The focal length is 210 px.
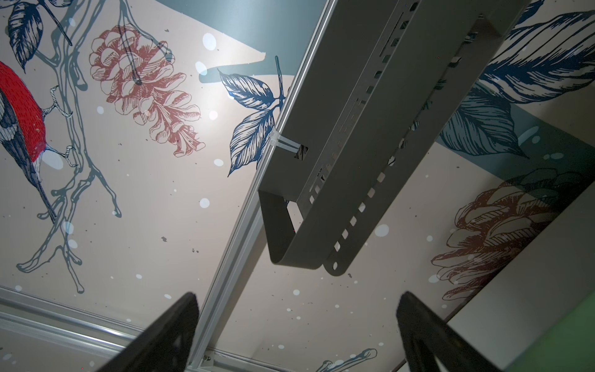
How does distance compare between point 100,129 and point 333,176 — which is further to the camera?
point 100,129

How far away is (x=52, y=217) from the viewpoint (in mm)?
342

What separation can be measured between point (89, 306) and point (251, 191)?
0.42 meters

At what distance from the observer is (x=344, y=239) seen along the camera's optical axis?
0.18m

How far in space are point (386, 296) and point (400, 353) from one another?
0.521 ft

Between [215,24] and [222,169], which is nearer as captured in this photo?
[215,24]

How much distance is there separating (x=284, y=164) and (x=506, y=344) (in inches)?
16.11

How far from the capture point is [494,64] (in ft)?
0.87

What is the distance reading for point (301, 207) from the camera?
0.27 m

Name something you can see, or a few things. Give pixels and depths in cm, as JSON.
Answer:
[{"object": "black slotted basket", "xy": [338, 161], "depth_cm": 12.6}]

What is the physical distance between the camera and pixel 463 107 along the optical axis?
285 millimetres

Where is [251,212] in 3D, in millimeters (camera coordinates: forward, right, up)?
(277, -59, -39)

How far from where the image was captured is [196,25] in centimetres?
25.5

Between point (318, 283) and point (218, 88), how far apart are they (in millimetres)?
349

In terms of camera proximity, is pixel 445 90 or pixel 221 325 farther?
pixel 221 325

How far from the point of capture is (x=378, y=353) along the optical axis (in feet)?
1.50

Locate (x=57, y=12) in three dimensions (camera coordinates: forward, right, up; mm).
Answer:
(252, -288, 190)

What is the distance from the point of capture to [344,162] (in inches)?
4.99
